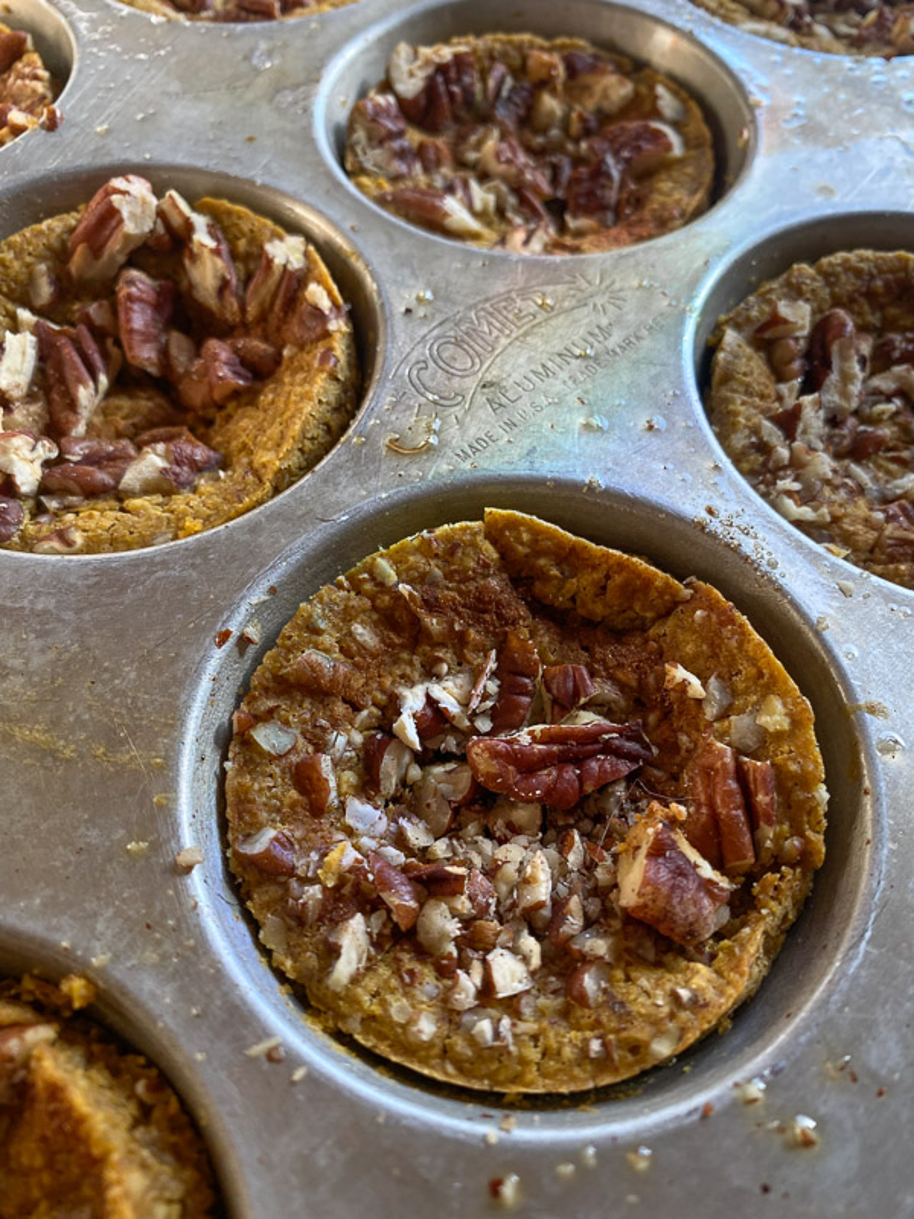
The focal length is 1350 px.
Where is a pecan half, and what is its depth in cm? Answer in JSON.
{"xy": [558, 761], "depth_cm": 13.8}
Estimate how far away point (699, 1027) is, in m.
0.124
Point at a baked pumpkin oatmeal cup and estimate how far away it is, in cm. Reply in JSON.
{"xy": [523, 808], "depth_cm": 13.9}
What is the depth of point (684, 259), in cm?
17.6
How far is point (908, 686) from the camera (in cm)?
14.2
